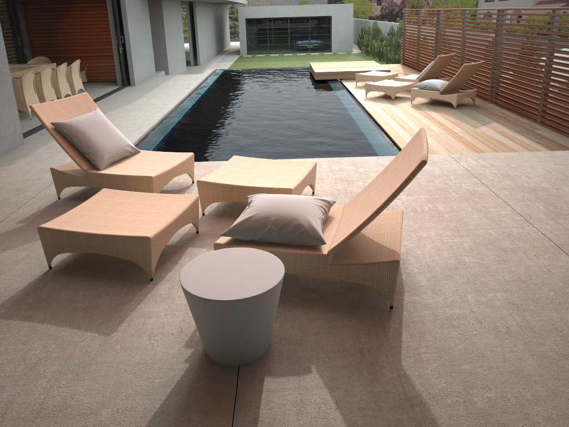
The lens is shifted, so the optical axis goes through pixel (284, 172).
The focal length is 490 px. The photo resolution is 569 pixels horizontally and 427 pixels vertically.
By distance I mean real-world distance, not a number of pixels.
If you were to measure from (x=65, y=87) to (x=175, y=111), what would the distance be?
2849mm

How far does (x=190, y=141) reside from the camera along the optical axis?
7.33 meters

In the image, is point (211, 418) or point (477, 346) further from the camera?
point (477, 346)

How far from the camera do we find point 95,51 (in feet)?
56.6

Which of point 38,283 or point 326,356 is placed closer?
point 326,356

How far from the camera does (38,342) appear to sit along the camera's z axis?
241 cm

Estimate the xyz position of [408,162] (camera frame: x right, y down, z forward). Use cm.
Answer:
(67, -5, 266)

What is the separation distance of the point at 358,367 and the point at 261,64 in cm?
2277

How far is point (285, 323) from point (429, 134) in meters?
5.45

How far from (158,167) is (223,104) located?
243 inches

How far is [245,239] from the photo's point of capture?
2732 millimetres

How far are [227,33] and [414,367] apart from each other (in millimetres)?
36946

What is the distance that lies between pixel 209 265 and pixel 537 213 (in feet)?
8.78

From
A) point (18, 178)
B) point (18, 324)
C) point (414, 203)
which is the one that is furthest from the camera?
point (18, 178)

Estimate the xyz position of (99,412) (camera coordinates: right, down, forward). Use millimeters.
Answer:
(-741, 965, 1971)

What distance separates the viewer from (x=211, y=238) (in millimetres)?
3468

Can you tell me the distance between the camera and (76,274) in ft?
9.96

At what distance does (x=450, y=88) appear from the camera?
9.21m

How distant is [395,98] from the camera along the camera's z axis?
33.6ft

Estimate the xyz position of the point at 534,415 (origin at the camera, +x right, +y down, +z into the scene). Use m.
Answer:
(0.97, 0.94, 1.90)

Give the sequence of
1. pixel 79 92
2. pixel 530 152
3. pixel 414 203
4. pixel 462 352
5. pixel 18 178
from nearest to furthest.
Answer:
pixel 462 352
pixel 414 203
pixel 18 178
pixel 530 152
pixel 79 92

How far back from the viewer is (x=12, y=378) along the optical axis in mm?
2175

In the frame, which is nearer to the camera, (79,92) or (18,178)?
(18,178)
